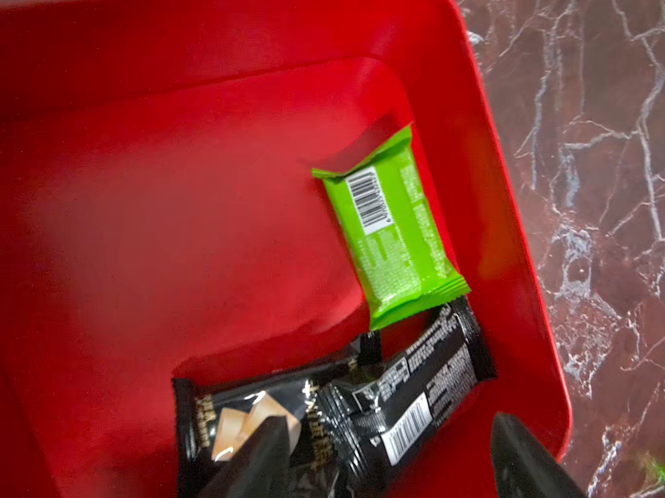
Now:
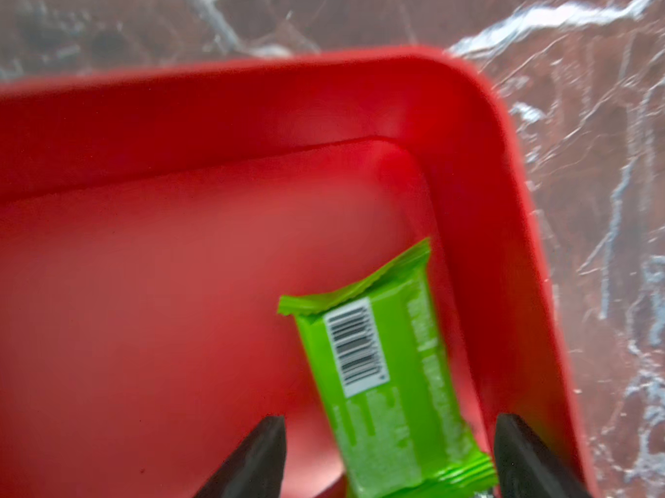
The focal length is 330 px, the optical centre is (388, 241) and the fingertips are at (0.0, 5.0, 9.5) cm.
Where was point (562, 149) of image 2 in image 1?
[498, 64]
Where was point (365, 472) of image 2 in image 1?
[383, 283]
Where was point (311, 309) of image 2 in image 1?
[335, 175]
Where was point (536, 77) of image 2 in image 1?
[476, 8]
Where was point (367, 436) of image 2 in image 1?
[382, 260]
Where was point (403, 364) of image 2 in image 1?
[401, 211]
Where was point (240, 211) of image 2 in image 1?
[270, 110]
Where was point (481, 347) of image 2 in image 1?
[452, 200]
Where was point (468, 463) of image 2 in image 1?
[450, 280]
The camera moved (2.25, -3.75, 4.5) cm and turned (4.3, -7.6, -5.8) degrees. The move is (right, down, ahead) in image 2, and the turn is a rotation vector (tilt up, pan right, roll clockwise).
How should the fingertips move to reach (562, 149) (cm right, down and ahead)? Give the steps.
Same point in image 1: (498, 64)
Lens distortion: small, but non-square pixels can throw off triangulation
Depth by eye ≈ 14.9 cm
Right of the camera ≈ 7.9 cm
Down from the camera ≈ -3.9 cm
From the fingertips = (right, down, depth) - fingertips = (7.9, -3.9, 14.9) - (0.0, 5.0, 9.5) = (7.9, -8.9, 5.4) cm
Is that point where the fingertips would close? no
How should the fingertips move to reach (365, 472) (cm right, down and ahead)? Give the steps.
Same point in image 1: (383, 283)
Lens distortion: small
Corrected for the turn = (383, 283) rotated by (-4.3, 7.6, 5.8) degrees = (422, 310)
Parallax in y = 310 - 472 = -162 px
Pixels from centre = 310 - 241 = 69 px
Depth = (focal length · move down - pixels from centre · move ahead) / parallax = (330 · (-3.75) - 69 · 4.5) / (-162) = (-1237.5 - 310.5) / (-162) = -1548 / (-162) = 9.6 cm
Right of the camera ≈ -0.7 cm
Down from the camera ≈ 6.3 cm
From the fingertips = (right, down, depth) - fingertips = (-0.7, 6.3, 9.6) - (0.0, 5.0, 9.5) = (-0.7, 1.3, 0.1) cm
Is that point where the fingertips would close? maybe
